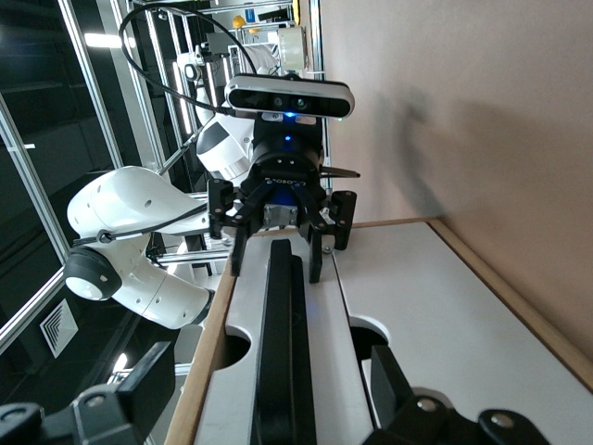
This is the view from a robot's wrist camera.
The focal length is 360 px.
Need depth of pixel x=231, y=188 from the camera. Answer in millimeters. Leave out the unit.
331
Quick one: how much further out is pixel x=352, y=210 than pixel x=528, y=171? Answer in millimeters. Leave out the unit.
104
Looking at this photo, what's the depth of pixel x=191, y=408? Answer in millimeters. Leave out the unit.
172
